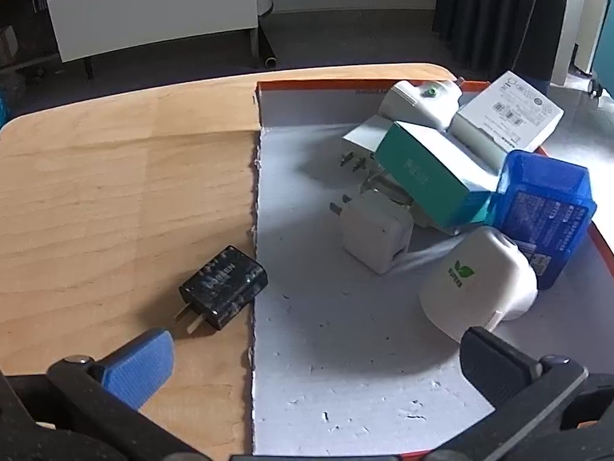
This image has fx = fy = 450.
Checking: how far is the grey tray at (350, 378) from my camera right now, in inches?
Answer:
Roughly 9.4 inches.
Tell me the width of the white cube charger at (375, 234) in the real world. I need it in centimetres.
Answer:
Just about 4.9 centimetres.
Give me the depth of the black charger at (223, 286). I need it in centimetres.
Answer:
Somewhere near 26.3 centimetres.
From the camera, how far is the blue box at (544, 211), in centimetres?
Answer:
Its depth is about 23.8 centimetres.
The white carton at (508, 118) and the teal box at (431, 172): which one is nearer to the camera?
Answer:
The teal box, I think.
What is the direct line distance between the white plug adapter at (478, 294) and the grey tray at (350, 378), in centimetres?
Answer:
Straight line: 8.5 centimetres.
